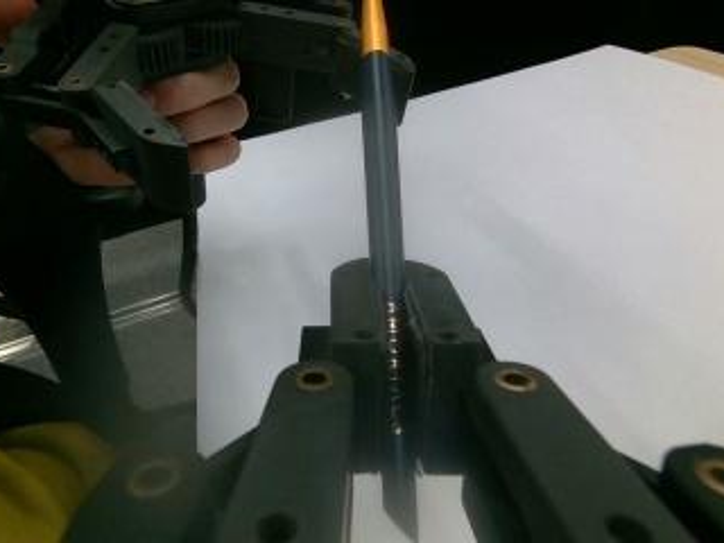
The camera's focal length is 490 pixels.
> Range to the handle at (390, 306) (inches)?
Roughly 3.7 in
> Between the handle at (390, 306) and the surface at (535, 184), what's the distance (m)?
Roughly 0.323 m
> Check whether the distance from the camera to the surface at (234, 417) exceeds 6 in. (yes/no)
Yes
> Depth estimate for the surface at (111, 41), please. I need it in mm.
Roughly 162 mm
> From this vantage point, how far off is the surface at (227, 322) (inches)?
Roughly 12.3 in
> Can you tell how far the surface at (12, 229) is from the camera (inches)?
Roughly 11.8 in
